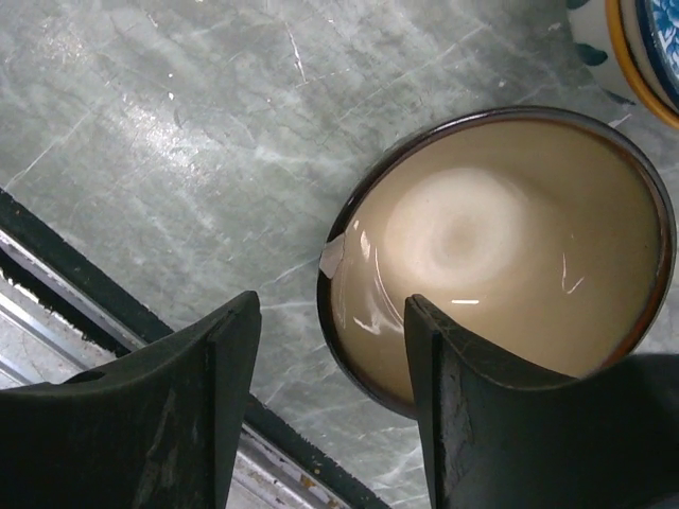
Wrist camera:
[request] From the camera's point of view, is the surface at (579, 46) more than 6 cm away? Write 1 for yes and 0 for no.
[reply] 1
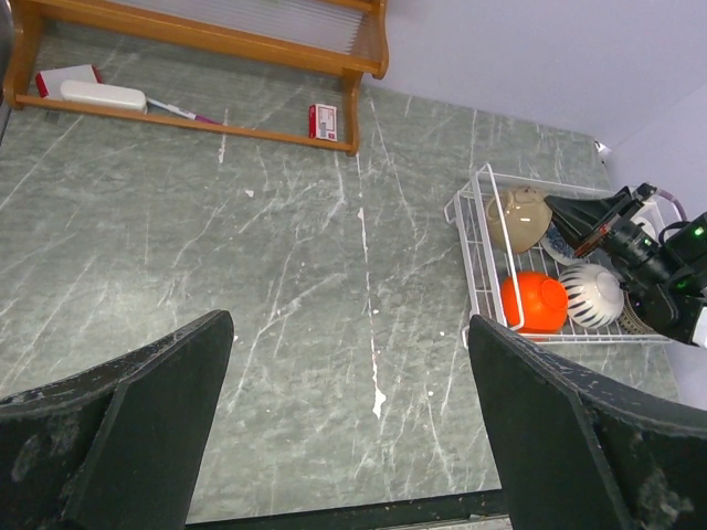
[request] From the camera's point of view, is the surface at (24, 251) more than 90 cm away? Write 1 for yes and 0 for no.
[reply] 0
